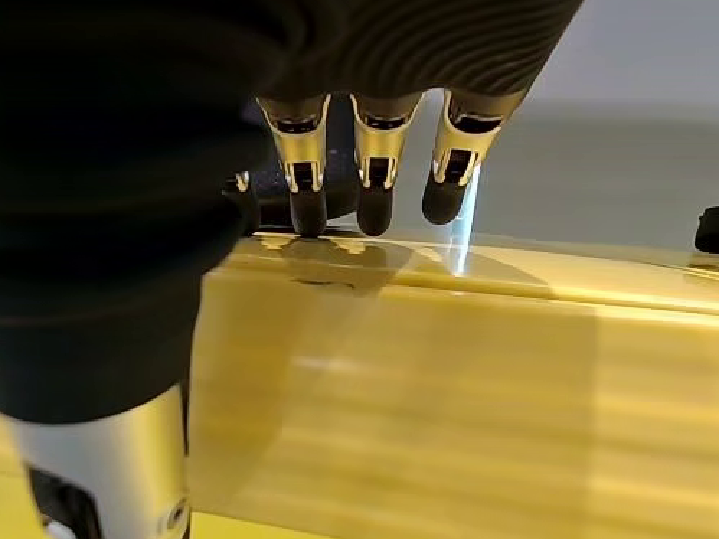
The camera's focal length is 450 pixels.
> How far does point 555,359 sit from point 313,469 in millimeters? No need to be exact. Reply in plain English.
The distance is about 60 mm.
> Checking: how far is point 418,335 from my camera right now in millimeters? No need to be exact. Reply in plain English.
98 mm, roughly.
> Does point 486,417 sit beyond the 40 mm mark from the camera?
Yes
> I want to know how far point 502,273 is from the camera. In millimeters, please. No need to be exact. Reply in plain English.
I'd estimate 100 mm.
